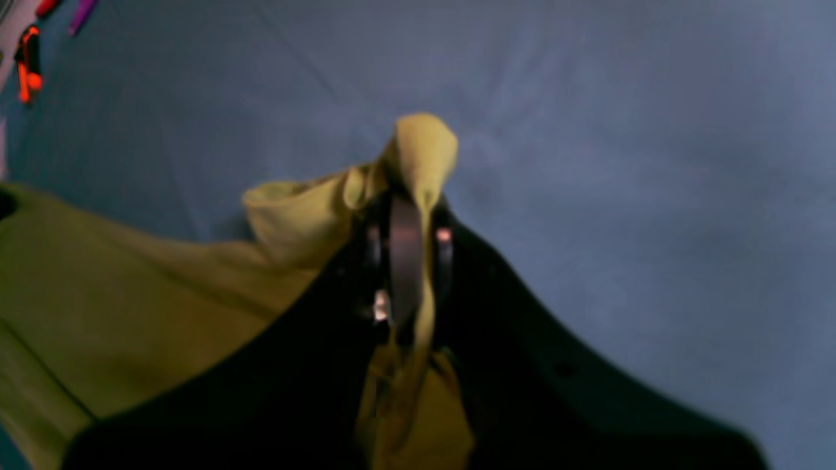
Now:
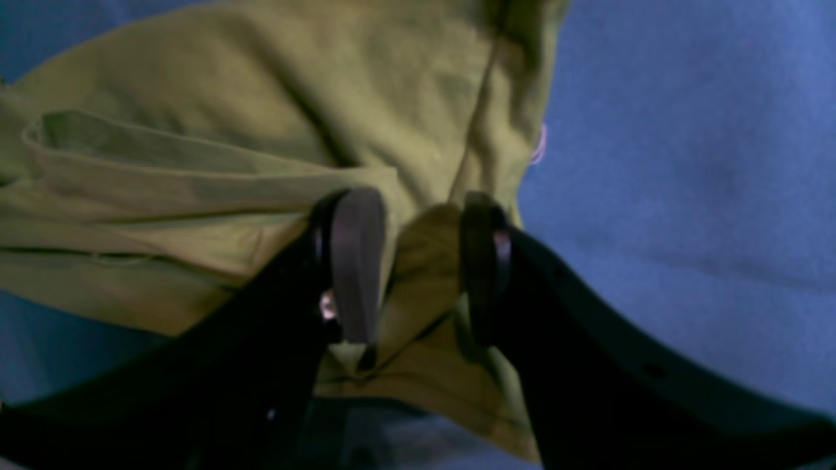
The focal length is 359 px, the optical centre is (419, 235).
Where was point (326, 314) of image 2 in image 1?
on the gripper
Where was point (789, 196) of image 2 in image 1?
out of view
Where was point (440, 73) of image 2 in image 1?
out of view
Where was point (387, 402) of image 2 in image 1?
out of view
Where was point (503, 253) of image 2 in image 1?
on the gripper
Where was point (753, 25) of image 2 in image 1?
out of view
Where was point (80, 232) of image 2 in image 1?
out of view
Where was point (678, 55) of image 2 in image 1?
out of view
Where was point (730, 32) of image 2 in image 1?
out of view
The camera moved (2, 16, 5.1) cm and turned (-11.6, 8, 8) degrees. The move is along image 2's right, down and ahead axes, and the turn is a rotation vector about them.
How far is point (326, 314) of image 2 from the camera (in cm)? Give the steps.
Match in image 1: it moves with the camera, so can't triangulate
Depth ~ 9.3 cm
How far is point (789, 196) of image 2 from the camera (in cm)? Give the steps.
Match in image 1: out of view, so can't triangulate
Depth ~ 12.0 cm
